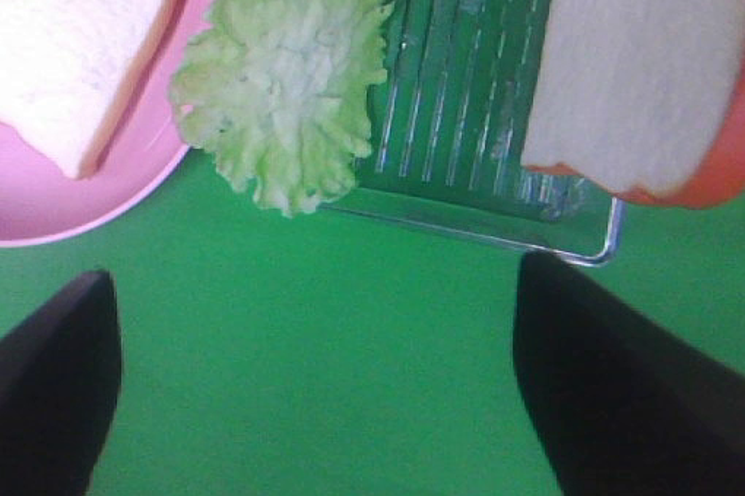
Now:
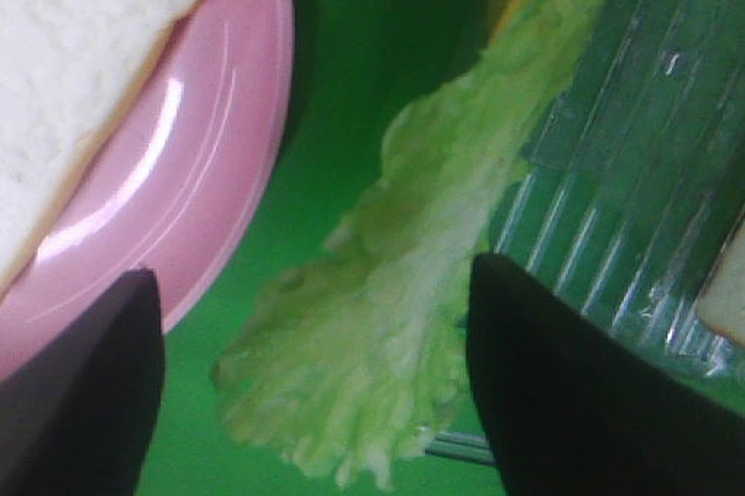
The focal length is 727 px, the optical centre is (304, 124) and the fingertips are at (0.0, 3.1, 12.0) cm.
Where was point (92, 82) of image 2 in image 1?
[130, 30]
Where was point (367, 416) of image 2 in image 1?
[267, 165]
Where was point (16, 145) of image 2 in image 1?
[94, 67]
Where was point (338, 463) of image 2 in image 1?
[252, 186]
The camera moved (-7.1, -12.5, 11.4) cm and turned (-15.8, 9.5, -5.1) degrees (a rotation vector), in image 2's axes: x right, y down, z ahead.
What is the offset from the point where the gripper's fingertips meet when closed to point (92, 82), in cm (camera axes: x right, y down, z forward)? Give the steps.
Match in image 1: (130, 30)
Lens distortion: small
Corrected for the turn = (130, 30) rotated by (15.8, -9.5, 5.1) degrees = (-5, -224)
Parallax in y = -224 - 82 = -306 px
Pixels from centre = -224 - 124 = -348 px
Depth = (focal length * move down - pixels from centre * move ahead) / parallax = (727 * (-12.5) - (-348) * 11.4) / (-306) = (-9087.5 - (-3967.2)) / (-306) = -5120.3 / (-306) = 16.7 cm
Right of the camera = (x - centre x) * depth / focal length = (92 - 304) * 16.7 / 727 = -4.9 cm
Down from the camera = (y - centre y) * depth / focal length = (82 - 124) * 16.7 / 727 = -1.0 cm
From the fingertips = (right, down, depth) - fingertips = (-4.9, -1.0, 16.7) - (0.0, 3.1, 12.0) = (-4.9, -4.1, 4.7) cm
If I closed now, would that point be between the fingertips? no
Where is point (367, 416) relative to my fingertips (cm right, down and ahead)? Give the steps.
Match in image 1: (267, 165)
Lens distortion: small
Corrected for the turn = (267, 165) rotated by (15.8, -9.5, 5.1) degrees = (147, -49)
Parallax in y = -49 - 416 = -465 px
Pixels from centre = -49 - 124 = -173 px
Depth = (focal length * move down - pixels from centre * move ahead) / parallax = (727 * (-12.5) - (-173) * 11.4) / (-465) = (-9087.5 - (-1972.2)) / (-465) = -7115.3 / (-465) = 15.3 cm
Right of the camera = (x - centre x) * depth / focal length = (367 - 304) * 15.3 / 727 = 1.3 cm
Down from the camera = (y - centre y) * depth / focal length = (416 - 124) * 15.3 / 727 = 6.1 cm
From the fingertips = (right, down, depth) - fingertips = (1.3, 6.1, 15.3) - (0.0, 3.1, 12.0) = (1.3, 3.0, 3.3) cm
If I closed now, would that point be between the fingertips? no
